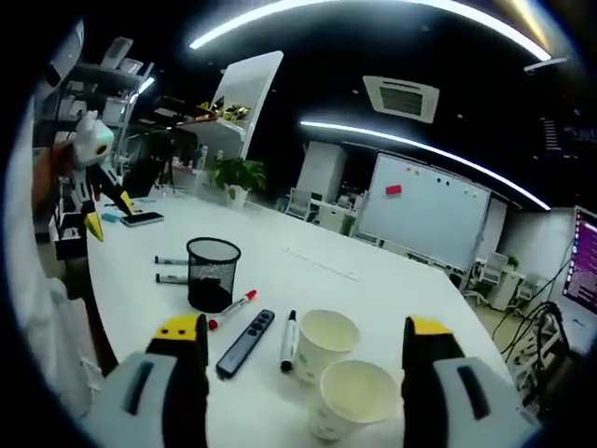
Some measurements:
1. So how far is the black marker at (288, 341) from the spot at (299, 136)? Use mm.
Around 6201 mm, point to point.
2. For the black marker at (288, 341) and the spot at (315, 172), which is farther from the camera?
The farther one is the spot at (315, 172).
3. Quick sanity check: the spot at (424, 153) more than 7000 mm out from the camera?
Nope
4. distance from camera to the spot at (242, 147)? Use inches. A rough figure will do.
It's about 54 in away.
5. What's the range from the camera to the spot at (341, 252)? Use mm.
Approximately 818 mm.
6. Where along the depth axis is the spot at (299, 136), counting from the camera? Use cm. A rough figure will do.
Somewhere near 572 cm.
